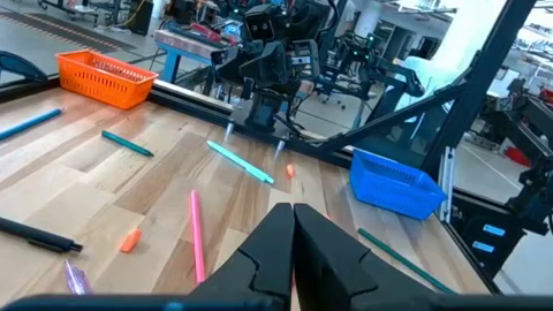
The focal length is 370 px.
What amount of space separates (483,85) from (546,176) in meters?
0.249

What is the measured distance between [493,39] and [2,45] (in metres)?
3.875

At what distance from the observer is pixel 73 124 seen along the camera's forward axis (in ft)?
1.762

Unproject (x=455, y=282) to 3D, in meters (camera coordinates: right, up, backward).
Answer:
(0.236, -0.168, -0.498)

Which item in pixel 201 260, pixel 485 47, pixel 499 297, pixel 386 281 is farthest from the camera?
pixel 485 47

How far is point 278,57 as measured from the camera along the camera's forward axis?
662 mm

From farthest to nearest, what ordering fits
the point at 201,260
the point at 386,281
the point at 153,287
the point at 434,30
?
1. the point at 434,30
2. the point at 201,260
3. the point at 153,287
4. the point at 386,281

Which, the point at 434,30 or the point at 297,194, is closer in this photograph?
the point at 297,194

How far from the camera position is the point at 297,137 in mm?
778

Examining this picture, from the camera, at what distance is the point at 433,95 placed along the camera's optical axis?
28.71 inches

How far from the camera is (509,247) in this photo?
802 mm

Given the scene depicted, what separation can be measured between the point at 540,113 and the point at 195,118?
710 mm

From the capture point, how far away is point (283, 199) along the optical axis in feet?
1.809

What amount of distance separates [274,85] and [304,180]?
0.675ft

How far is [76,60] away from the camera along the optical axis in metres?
0.683

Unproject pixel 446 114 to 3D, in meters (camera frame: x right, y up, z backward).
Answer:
(0.337, 0.082, -0.752)

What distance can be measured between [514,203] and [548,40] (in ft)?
14.684

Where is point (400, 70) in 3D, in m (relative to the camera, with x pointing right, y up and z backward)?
(0.559, 0.384, -1.708)

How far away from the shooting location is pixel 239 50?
0.695 m

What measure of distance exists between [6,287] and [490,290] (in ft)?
1.812

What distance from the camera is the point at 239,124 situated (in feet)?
2.438

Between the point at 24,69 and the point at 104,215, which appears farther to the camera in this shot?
the point at 24,69

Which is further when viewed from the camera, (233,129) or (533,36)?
(533,36)
